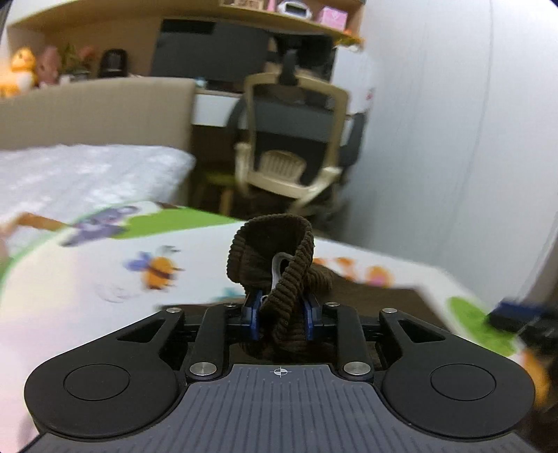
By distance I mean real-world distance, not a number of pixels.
How distant is the point at (x=431, y=127) from the point at (x=170, y=37)? Reply in plain English.
About 144.9 centimeters.

distance from camera to the point at (x=180, y=107)? Reply in plain English.
100.2 centimeters from the camera.

State how much farther from the camera the point at (x=330, y=202) is than the point at (x=87, y=200). Reply in plain English.
It's 65.7 centimeters farther away.

